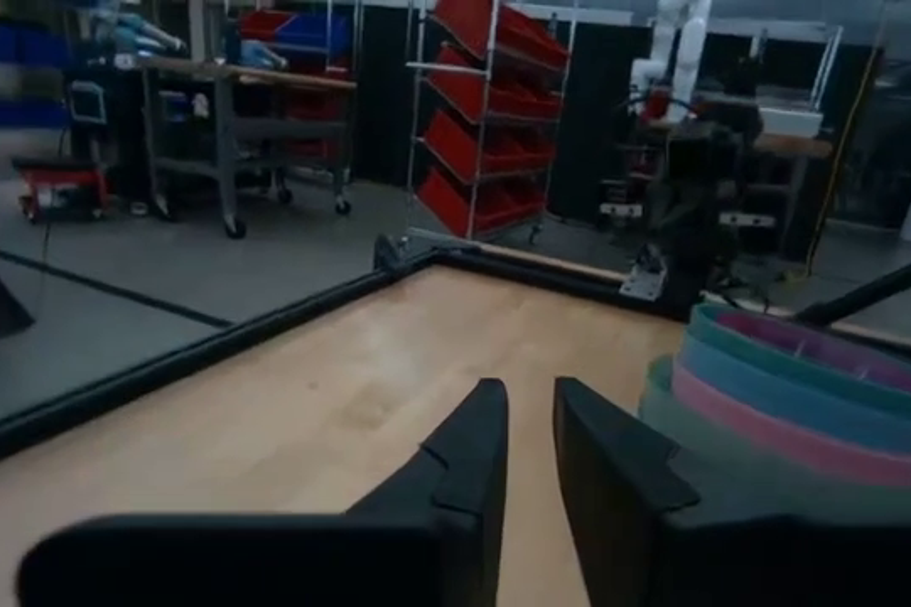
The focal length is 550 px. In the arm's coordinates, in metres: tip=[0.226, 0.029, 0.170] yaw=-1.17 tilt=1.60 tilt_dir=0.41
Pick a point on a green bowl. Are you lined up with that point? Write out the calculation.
Green bowl: at (824, 496)
Where the gripper would land if lowered straight down: below the image
Gap right in the image ≈ 0.170 m
Gap up in the image ≈ 0.125 m
Image right, in the arm's axes = (cos(yaw), sin(yaw)) = (cos(-1.17), sin(-1.17)) = (0.390, -0.921)
Image up, in the arm's axes = (-sin(yaw), cos(yaw)) = (0.921, 0.390)
Move = gap right * image right + gap up * image up = 0.170 * (0.390, -0.921) + 0.125 * (0.921, 0.390) = (0.181, -0.108) m
Goal = tip + move = (0.226, 0.029) + (0.181, -0.108) = (0.407, -0.079) m
Distance to move = sqrt(0.181^2 + (-0.108)^2) = 0.211 m
Lined up (within 0.02 m)? 0.211 >= 0.02, so no
